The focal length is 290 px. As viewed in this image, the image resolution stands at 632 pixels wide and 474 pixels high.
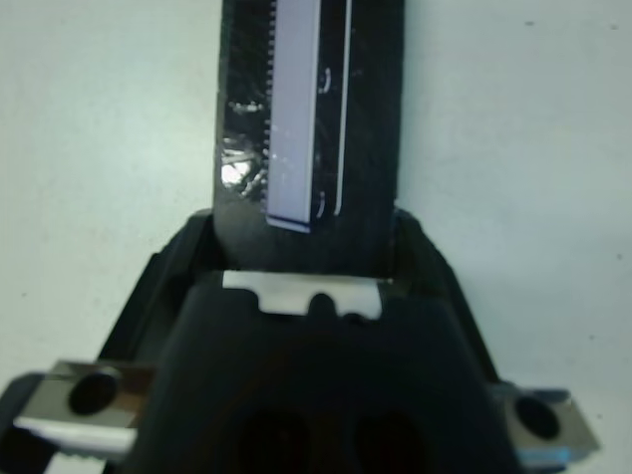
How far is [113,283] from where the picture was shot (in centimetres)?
12.9

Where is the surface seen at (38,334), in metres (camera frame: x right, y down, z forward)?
(-0.130, 0.046, 0.128)

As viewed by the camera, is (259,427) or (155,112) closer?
(259,427)

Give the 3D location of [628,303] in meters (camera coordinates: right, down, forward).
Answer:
(0.138, 0.029, 0.132)

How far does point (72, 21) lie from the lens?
12.5 cm

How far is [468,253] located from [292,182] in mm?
84

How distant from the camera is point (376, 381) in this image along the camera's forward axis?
0.045m

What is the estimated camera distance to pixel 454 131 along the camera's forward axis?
0.419 ft

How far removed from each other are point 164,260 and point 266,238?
3.1 cm

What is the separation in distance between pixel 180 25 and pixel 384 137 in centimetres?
10.7

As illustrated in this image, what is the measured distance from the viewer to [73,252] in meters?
0.128

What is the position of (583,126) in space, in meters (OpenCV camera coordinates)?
(0.114, -0.047, 0.129)

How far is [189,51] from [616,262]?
8.19 inches

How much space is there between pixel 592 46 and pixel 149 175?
202 mm

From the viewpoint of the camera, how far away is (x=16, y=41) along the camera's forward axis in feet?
0.405

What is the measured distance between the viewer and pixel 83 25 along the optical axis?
0.411ft

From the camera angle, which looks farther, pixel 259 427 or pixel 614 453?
pixel 614 453

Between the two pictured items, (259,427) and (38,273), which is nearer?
(259,427)

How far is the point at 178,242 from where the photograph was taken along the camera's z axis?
86mm

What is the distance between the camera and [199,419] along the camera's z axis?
38mm

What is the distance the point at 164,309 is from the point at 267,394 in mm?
40
